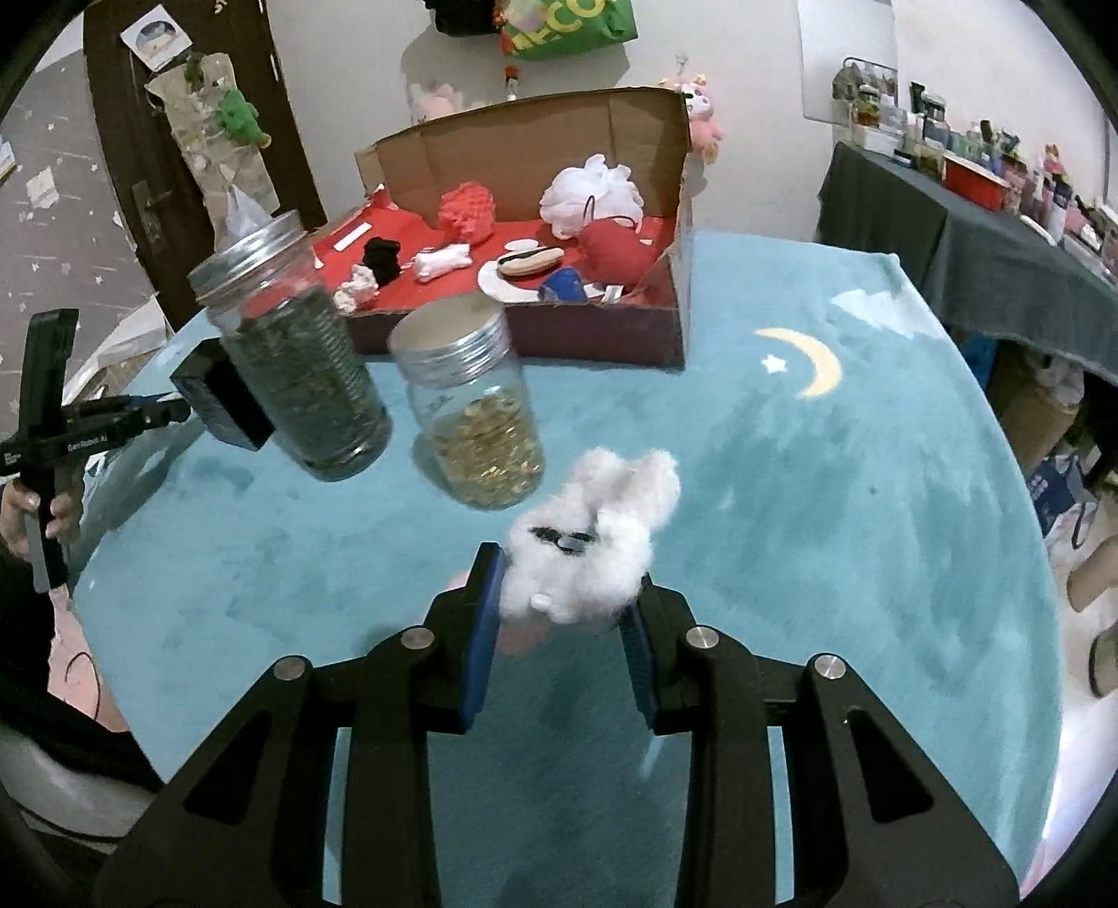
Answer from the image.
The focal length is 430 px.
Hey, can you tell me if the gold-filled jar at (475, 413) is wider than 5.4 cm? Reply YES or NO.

NO

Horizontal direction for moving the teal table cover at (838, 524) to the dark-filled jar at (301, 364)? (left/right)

left

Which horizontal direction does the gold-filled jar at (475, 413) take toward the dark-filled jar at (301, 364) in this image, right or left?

left

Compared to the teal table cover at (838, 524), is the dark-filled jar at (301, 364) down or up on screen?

up

